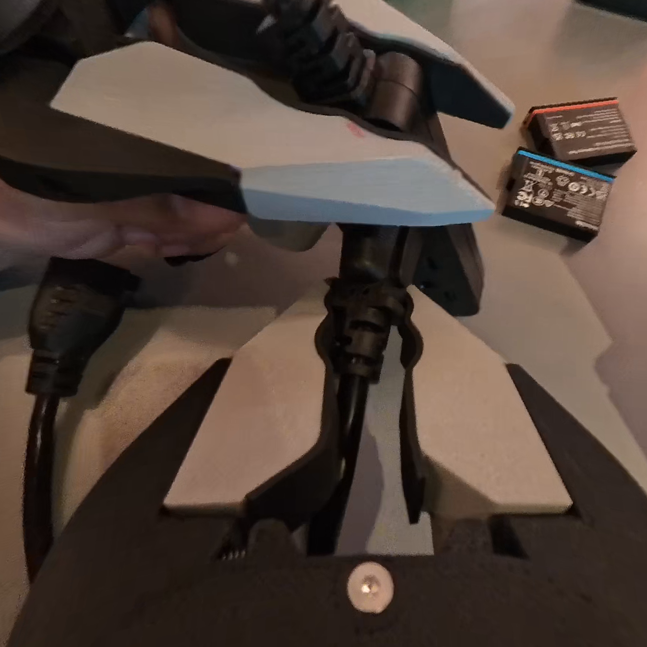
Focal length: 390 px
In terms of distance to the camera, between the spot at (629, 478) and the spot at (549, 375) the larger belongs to the spot at (549, 375).
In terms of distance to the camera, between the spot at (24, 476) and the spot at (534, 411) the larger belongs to the spot at (24, 476).
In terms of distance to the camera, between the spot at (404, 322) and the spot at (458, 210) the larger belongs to the spot at (404, 322).
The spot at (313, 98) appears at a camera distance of 97 mm.
